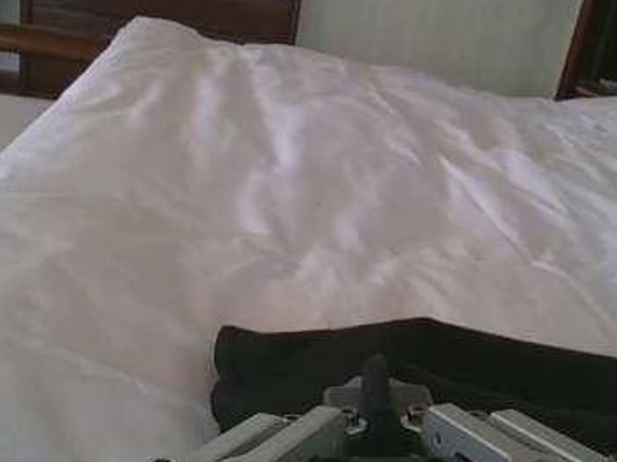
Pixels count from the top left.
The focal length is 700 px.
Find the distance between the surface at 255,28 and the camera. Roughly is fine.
Approximately 10 feet.
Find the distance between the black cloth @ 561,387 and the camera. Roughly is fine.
Approximately 1 foot.
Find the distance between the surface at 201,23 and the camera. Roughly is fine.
Approximately 10 feet.
